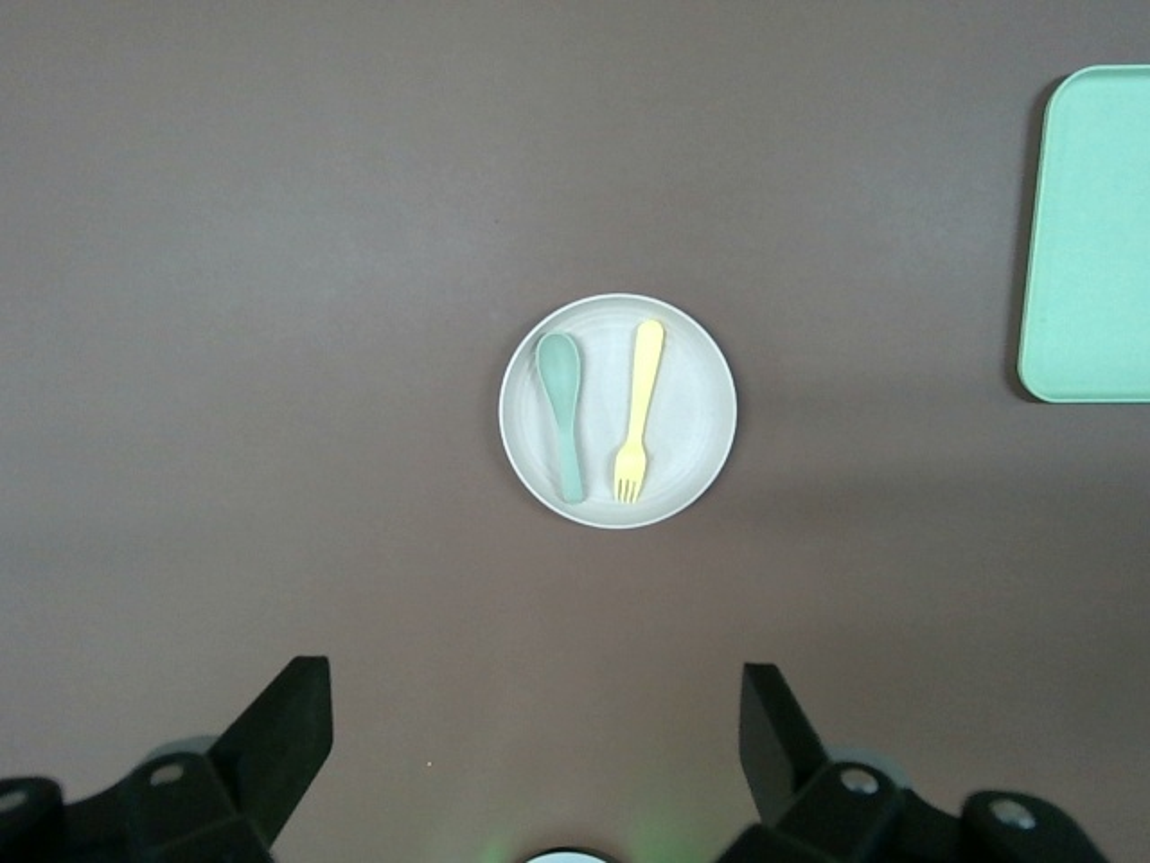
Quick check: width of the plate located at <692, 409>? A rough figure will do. 20 centimeters
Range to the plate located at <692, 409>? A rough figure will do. 60 centimeters
